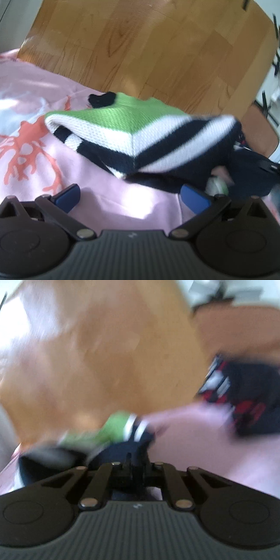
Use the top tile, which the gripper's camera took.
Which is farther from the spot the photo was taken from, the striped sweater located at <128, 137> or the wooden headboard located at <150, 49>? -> wooden headboard
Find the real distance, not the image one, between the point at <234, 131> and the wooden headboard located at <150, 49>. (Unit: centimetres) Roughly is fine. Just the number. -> 35
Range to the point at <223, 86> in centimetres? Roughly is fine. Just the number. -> 45
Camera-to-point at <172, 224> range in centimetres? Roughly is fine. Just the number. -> 17
